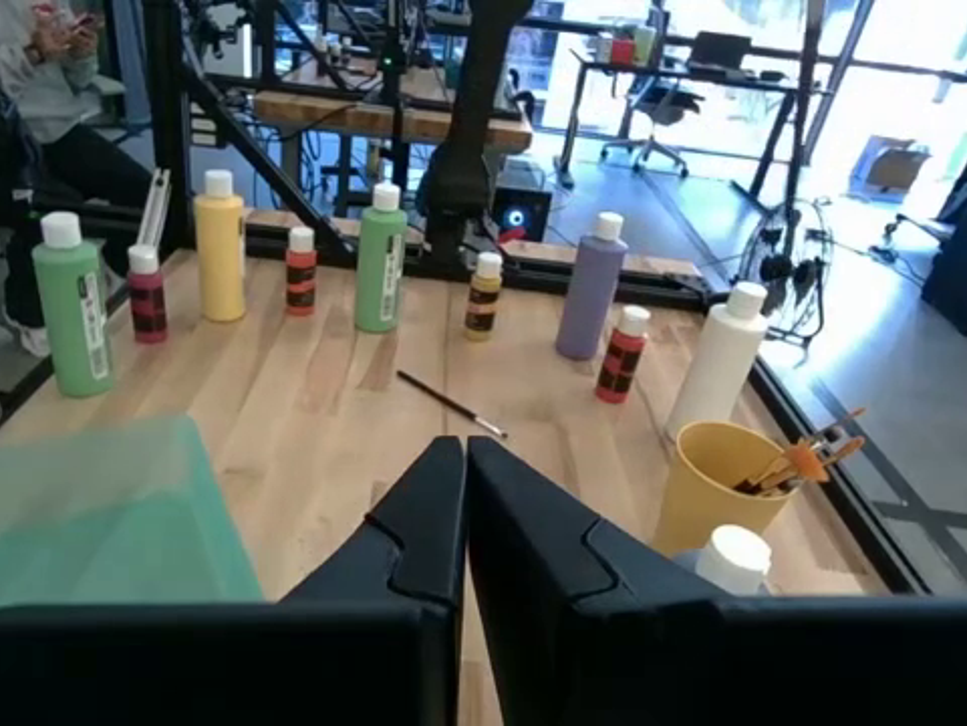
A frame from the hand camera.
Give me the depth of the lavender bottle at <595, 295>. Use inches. Approximately 27.7 inches
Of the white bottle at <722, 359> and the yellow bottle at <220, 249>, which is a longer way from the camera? The yellow bottle
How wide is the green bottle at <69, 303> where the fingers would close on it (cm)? Approximately 5.2 centimeters
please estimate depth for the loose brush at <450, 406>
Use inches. Approximately 25.3 inches
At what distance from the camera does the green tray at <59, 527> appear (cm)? Approximately 46.4 centimeters
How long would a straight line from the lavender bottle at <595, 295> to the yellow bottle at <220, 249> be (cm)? Approximately 40.1 centimeters
